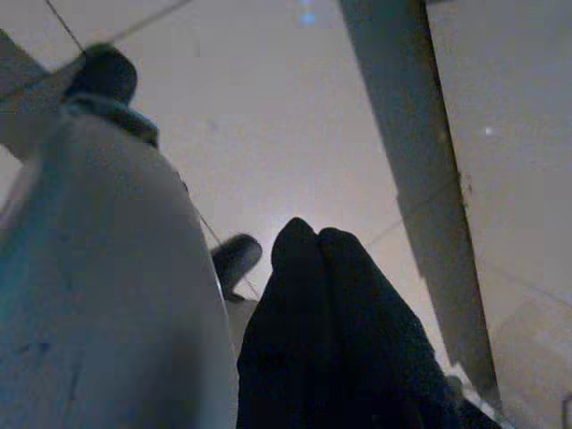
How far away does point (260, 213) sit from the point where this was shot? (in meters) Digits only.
0.643
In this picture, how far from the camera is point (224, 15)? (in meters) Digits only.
0.518
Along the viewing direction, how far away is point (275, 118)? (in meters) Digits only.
0.600
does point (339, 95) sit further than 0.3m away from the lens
Yes
